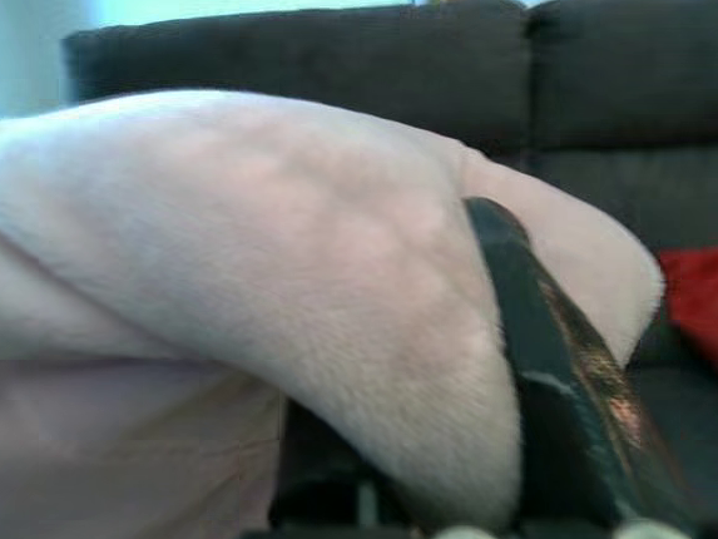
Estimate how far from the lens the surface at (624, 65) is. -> 726 millimeters
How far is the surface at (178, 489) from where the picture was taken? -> 91 millimeters
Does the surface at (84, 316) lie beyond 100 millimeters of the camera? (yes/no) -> No
